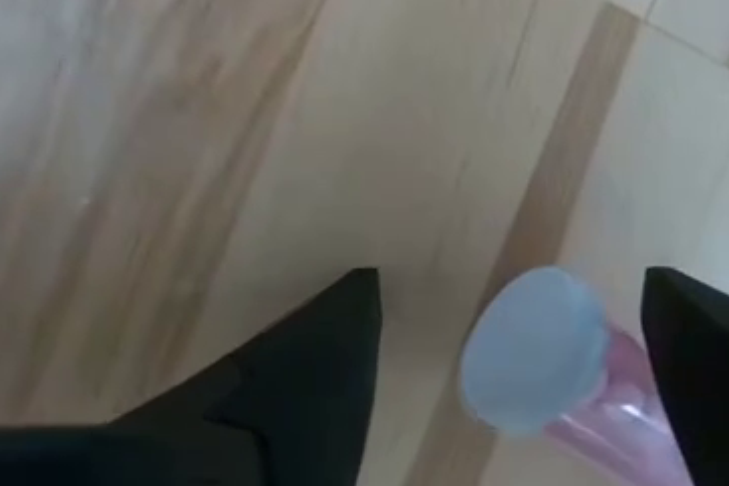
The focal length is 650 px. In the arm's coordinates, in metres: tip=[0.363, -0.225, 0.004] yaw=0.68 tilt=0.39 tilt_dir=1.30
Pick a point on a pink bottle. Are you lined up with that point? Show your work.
Pink bottle: at (576, 402)
Spot straight below the gripper: (494, 286)
Offset right in the picture ≈ 0.014 m
Offset up in the picture ≈ -0.022 m
Picture right, in the arm's axes = (cos(yaw), sin(yaw)) = (cos(0.68), sin(0.68)) = (0.778, 0.629)
Picture up, in the arm's axes = (-sin(yaw), cos(yaw)) = (-0.629, 0.778)
Move = offset right * picture right + offset up * picture up = 0.014 * (0.778, 0.629) + (-0.022) * (-0.629, 0.778) = (0.025, -0.008) m
Goal = tip + move = (0.363, -0.225) + (0.025, -0.008) = (0.388, -0.233) m
Distance to move = sqrt(0.025^2 + (-0.008)^2) = 0.026 m
Lined up (within 0.02 m)? 0.026 >= 0.02, so no
